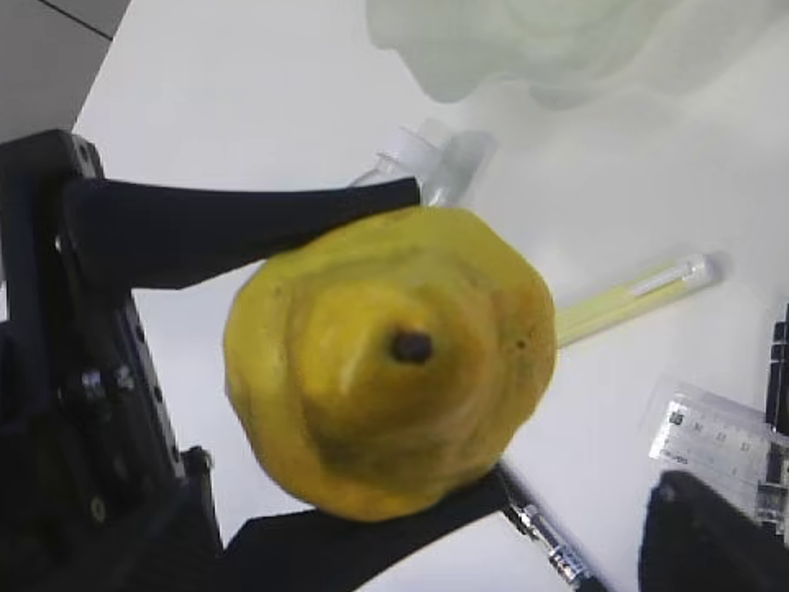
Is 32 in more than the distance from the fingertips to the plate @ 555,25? yes
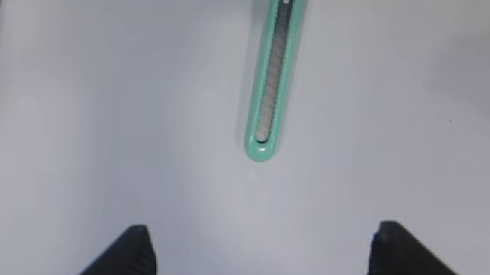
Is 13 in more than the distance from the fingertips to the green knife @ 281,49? yes
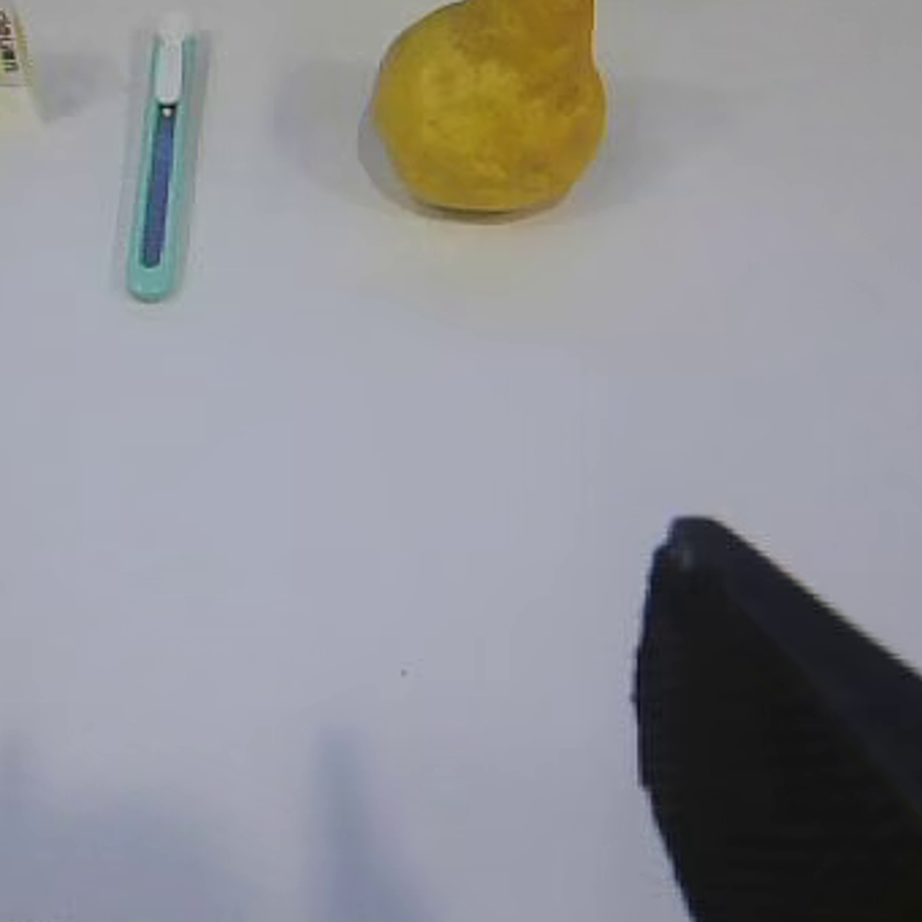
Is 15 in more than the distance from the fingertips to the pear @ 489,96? yes
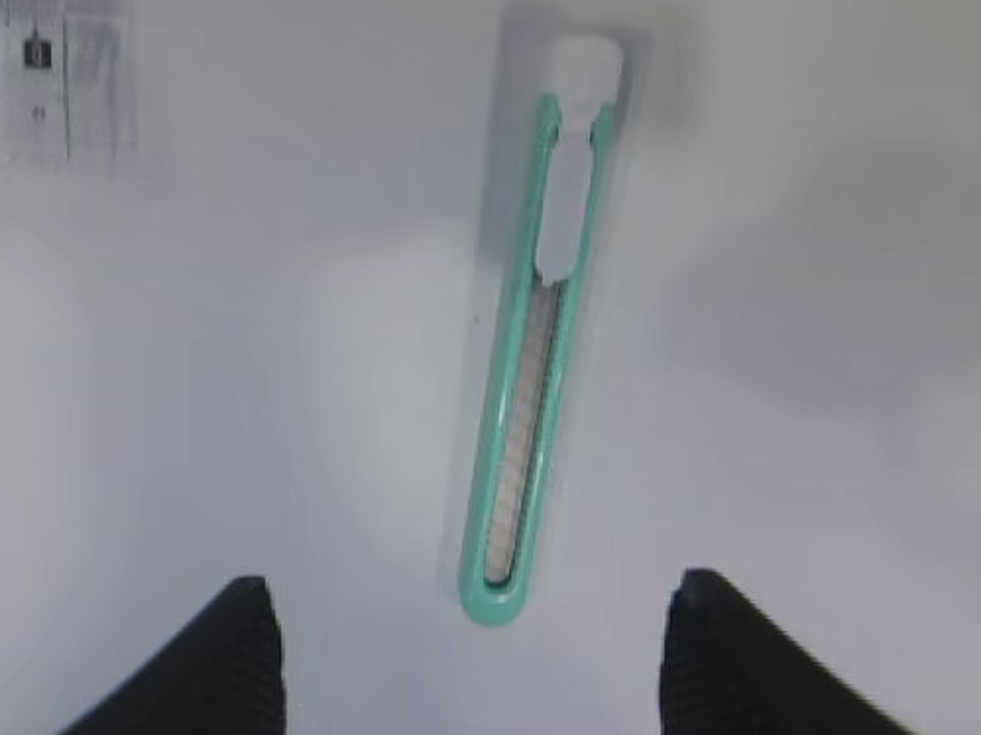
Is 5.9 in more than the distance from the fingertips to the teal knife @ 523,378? yes
